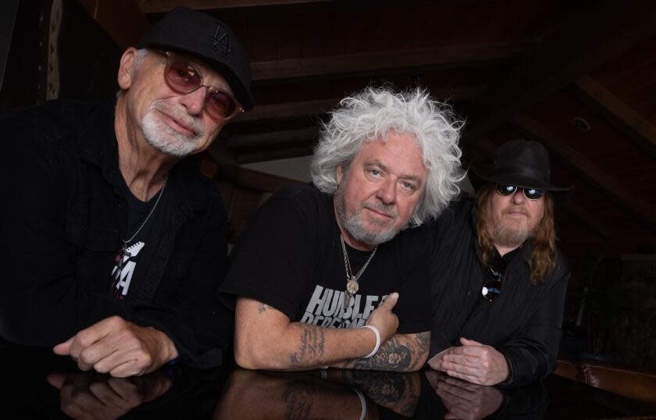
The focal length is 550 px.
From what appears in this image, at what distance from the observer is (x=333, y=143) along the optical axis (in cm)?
214

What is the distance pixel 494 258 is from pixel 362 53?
2904 mm

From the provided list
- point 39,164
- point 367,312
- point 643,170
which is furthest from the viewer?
point 643,170

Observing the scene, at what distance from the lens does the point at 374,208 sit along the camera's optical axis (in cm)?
191

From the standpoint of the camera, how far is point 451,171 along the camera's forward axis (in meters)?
2.18

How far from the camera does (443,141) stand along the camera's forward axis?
6.86 ft

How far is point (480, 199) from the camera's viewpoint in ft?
8.93

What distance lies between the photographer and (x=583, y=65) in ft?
15.6

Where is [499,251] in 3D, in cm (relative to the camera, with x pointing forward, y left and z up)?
(263, -82, -20)

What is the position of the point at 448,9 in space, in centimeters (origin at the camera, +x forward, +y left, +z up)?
(434, -95, 157)

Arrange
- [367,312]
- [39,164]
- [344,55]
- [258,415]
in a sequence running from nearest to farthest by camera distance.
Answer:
[258,415], [39,164], [367,312], [344,55]

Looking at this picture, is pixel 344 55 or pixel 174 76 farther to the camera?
pixel 344 55

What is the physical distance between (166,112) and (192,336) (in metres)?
0.66

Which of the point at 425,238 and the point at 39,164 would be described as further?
the point at 425,238

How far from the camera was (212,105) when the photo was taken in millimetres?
1713

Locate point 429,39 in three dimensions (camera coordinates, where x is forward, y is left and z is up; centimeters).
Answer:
(492, -91, 152)

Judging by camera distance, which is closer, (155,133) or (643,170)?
(155,133)

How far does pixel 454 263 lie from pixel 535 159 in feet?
2.12

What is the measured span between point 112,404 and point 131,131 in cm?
95

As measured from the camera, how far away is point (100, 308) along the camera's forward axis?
144 centimetres

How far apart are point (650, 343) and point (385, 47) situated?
5077 mm

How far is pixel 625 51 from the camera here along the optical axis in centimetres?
445

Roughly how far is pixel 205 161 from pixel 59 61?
16.0 ft
